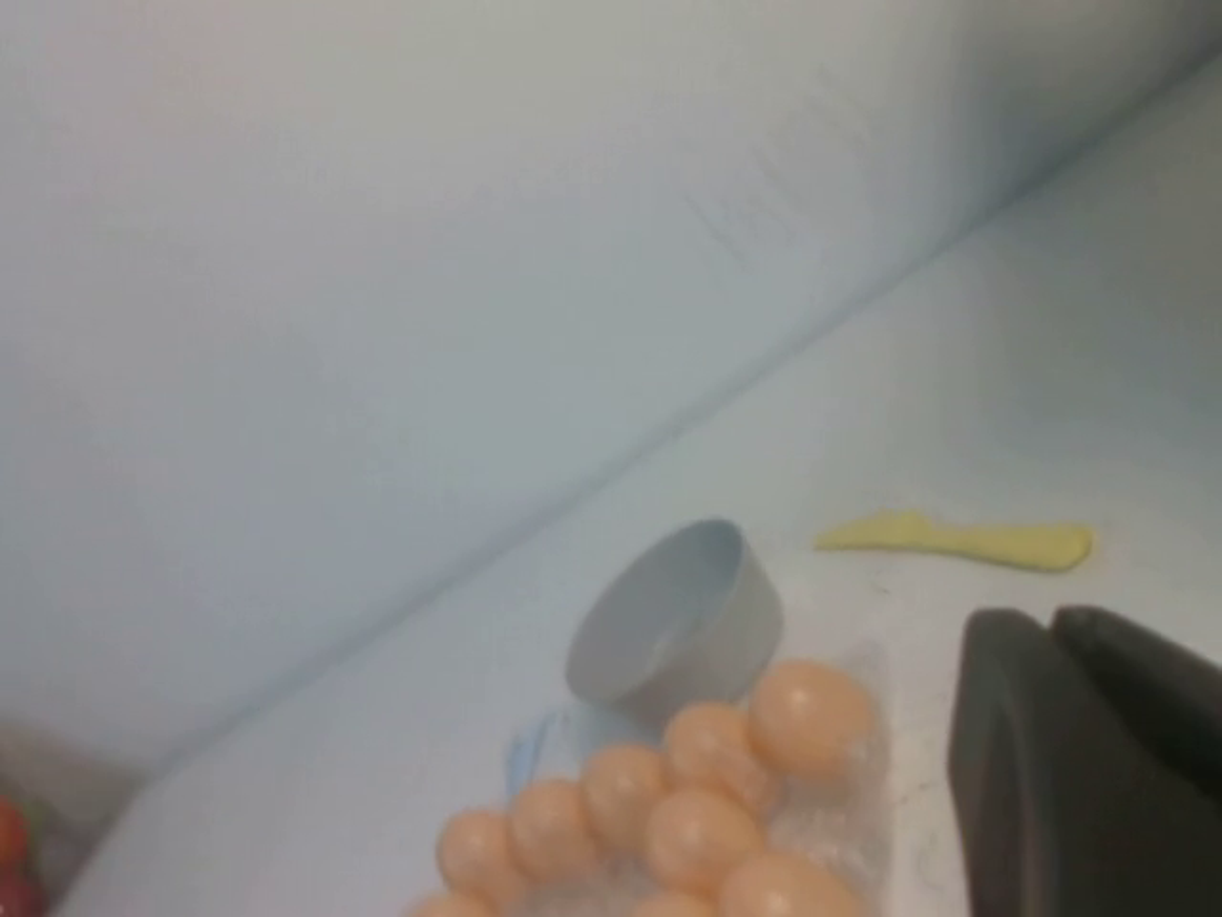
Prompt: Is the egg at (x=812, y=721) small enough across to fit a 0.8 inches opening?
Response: no

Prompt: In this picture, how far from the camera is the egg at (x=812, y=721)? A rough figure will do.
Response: 17 inches

